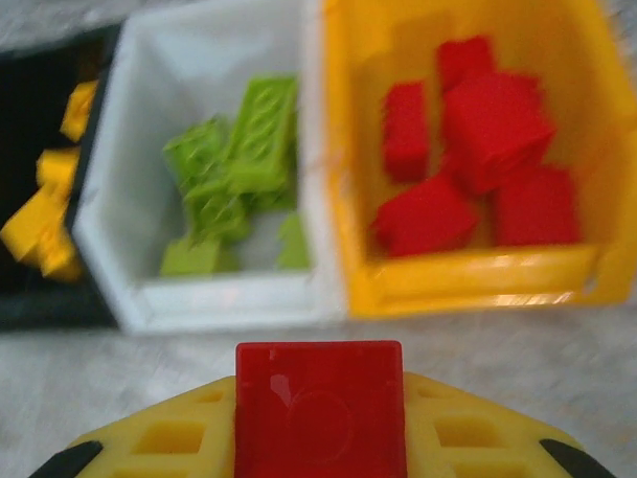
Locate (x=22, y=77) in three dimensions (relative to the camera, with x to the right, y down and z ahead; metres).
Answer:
(-0.202, -0.110, 0.276)

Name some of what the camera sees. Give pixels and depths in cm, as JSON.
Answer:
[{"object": "single red brick", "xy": [319, 400], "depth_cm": 7.0}]

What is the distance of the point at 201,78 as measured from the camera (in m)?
0.280

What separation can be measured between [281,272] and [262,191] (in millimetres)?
62

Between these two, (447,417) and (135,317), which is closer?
(447,417)

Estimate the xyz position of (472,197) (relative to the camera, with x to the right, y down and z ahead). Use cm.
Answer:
(7.9, -2.1, 20.9)

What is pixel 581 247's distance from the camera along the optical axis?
0.169 metres

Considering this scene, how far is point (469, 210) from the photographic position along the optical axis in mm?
196

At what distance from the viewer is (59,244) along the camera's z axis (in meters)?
0.239

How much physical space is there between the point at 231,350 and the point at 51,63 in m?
0.221

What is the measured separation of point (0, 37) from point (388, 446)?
1.785 ft

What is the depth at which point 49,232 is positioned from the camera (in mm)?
244

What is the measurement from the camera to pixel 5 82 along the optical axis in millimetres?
279

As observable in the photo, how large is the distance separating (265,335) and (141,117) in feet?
0.483

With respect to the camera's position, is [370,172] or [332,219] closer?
[332,219]

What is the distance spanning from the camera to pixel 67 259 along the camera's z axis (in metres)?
0.235

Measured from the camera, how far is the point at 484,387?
0.650 ft

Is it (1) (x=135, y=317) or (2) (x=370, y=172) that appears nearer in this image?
(1) (x=135, y=317)
